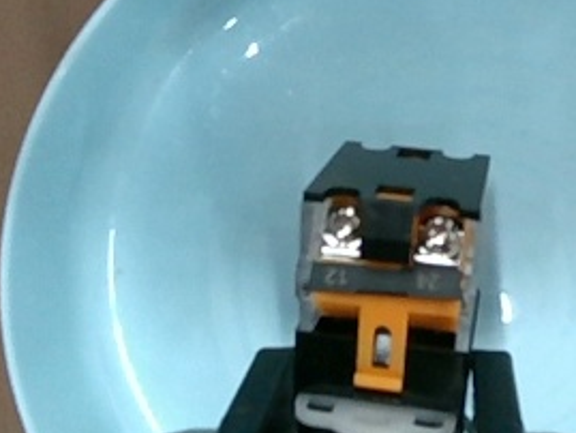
Question: What is the distance between the camera and the spot at pixel (198, 37)? (in meters) Digits only.
Answer: 0.168

Question: Identify the one closer to the camera: the spot at pixel (373, 361) or the spot at pixel (472, 65).
Answer: spot at pixel (373, 361)

Question: What's the camera's distance to the spot at pixel (311, 80)? (in meters) Digits only.
Answer: 0.168

Question: How far back from the lens is the spot at pixel (399, 95)? (in meters) Digits only.
Answer: 0.167

Question: What depth would a depth sensor at the camera report for the spot at pixel (553, 95)? (in meters) Digits only.
Answer: 0.161

